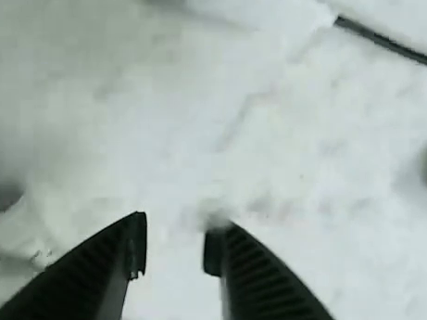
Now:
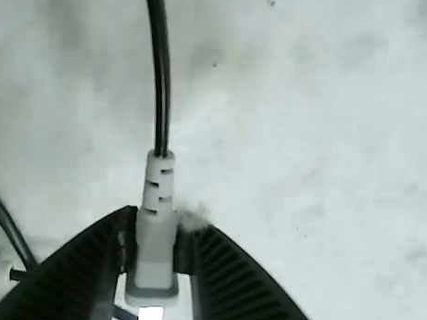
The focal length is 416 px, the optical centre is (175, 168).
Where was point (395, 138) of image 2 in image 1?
[389, 258]
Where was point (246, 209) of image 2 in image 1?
hidden
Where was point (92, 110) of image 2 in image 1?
[164, 238]
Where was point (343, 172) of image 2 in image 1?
[354, 284]
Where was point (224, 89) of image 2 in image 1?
[265, 222]
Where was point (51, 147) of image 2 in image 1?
hidden
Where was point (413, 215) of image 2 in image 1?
[409, 318]
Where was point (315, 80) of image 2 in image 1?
[330, 216]
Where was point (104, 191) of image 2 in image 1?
[165, 304]
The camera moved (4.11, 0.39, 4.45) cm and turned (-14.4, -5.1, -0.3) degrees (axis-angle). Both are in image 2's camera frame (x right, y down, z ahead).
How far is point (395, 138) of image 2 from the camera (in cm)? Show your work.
In image 1: (389, 258)
Lens distortion: small
Without the rotation = (389, 258) rotated by (14.4, 5.1, 0.3) degrees = (432, 155)
Parallax in x = 432 − 395 = 37 px
Pixels from centre = 432 − 175 = 257 px
Depth = (focal length × move right − pixels from centre × move ahead) ÷ parallax = (416 × 4.11 − 257 × 4.45) ÷ 37 = (1709.76 − 1143.65) ÷ 37 = 566.11 ÷ 37 = 15.3 cm
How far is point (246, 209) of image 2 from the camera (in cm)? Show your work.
In image 1: hidden, so can't triangulate
Depth by eye ≈ 16.5 cm
